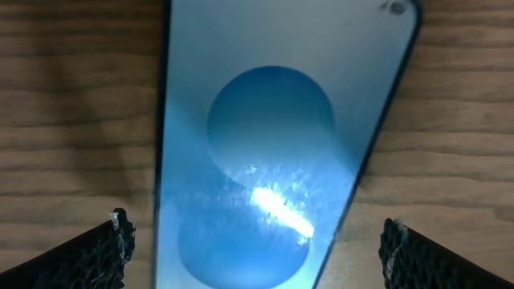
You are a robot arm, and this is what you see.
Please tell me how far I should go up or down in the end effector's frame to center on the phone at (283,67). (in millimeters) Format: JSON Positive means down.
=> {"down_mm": -57}
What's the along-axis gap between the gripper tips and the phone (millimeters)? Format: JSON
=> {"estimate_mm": 18}
